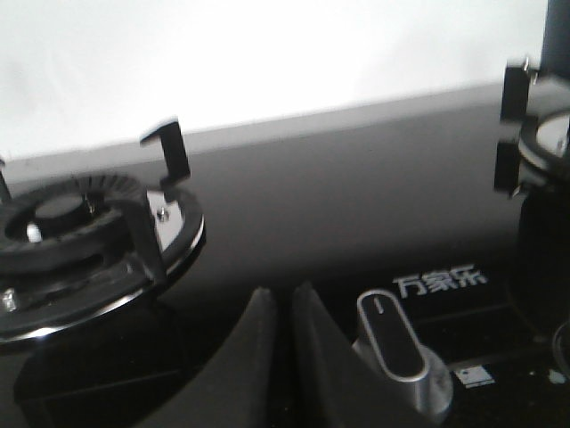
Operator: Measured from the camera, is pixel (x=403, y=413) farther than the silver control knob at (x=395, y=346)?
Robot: no
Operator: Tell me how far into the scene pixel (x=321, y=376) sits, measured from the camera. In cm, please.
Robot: approx. 7.4 cm
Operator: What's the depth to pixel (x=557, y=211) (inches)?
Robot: approx. 11.3 in
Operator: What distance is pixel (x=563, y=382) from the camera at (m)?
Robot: approx. 0.171 m
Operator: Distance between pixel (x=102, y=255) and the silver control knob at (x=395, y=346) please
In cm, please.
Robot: approx. 20.3 cm
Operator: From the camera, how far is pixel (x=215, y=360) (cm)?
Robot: approx. 7.8 cm
